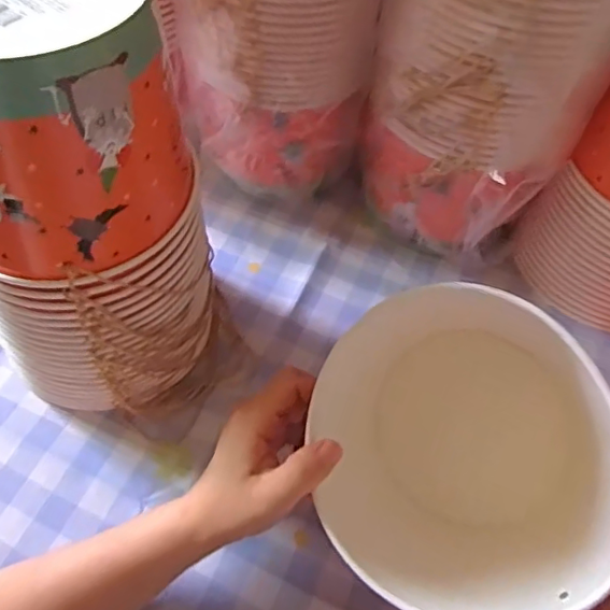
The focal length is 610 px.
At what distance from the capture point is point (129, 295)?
0.367 meters

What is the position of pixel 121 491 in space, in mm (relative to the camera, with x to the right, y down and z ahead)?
(-134, 129, 447)

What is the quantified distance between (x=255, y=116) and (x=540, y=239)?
271 mm

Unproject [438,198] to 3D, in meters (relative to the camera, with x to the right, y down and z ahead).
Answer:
(0.109, -0.093, 0.509)

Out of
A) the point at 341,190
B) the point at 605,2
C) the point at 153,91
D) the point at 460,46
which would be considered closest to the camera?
the point at 153,91

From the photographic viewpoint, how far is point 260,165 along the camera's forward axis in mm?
547

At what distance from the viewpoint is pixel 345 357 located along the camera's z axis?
13.97 inches

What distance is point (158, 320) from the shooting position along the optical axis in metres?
0.410

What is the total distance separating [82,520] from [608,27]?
1.520 ft

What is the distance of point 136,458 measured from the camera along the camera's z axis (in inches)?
18.09

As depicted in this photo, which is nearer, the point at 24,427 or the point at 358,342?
the point at 358,342

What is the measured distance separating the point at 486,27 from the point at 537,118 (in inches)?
2.99

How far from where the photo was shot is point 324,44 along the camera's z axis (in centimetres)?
45.5

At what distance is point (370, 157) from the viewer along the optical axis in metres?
0.536

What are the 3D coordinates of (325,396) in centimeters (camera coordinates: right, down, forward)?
(1.0, 4.8, 35.5)

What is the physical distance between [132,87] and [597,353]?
0.461 m

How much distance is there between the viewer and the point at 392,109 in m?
0.466

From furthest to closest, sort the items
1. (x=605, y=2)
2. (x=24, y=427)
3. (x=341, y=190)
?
(x=341, y=190)
(x=24, y=427)
(x=605, y=2)

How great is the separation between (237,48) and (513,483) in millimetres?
378

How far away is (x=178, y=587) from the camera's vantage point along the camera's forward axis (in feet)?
1.367

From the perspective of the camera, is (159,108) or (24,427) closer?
(159,108)

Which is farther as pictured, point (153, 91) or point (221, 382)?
point (221, 382)

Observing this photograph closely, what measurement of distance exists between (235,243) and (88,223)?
0.272 metres
